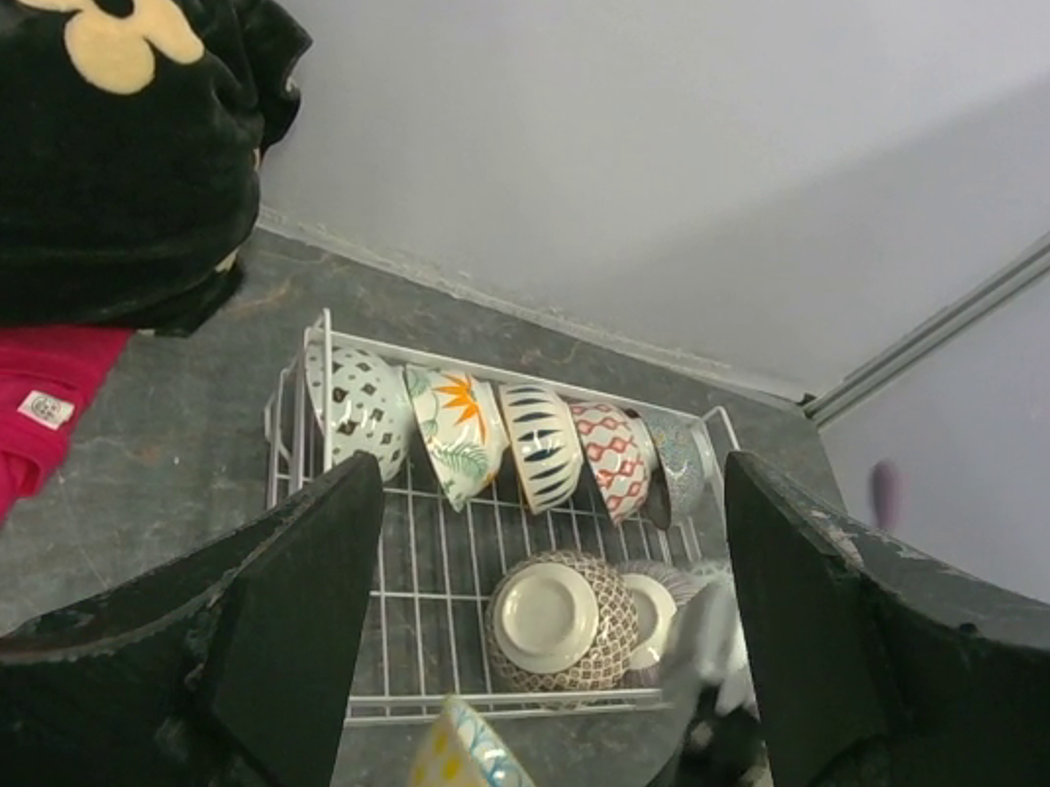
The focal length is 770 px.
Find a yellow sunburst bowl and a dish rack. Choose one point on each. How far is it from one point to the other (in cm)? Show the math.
Yellow sunburst bowl: at (456, 405), depth ≈ 55.5 cm
Dish rack: at (442, 562), depth ≈ 63.3 cm
Offset across the image ≈ 13.5 cm
Depth offset = 63.3 − 55.5 = 7.8 cm
Distance = √(offset across the image² + depth offset²) = √(13.5² + 7.8²) = 15.6 cm
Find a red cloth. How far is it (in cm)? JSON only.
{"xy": [6, 391], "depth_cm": 49.2}
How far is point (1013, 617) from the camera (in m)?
0.071
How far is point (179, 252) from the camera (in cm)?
52.5
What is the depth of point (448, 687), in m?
0.574
